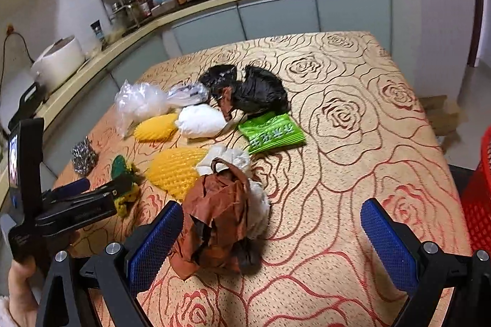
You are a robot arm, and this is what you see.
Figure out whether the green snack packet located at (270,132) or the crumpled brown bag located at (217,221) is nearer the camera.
The crumpled brown bag.
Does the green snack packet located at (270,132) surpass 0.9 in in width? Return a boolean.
True
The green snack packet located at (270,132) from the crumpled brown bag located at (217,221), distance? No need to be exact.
5 in.
